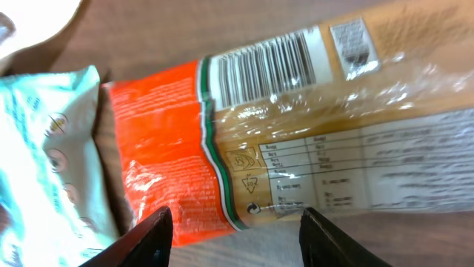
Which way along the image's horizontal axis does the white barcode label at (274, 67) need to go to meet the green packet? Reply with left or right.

left

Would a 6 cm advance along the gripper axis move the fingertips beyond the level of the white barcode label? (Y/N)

Y

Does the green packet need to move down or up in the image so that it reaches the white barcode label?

up

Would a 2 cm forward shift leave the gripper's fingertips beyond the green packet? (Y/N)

N

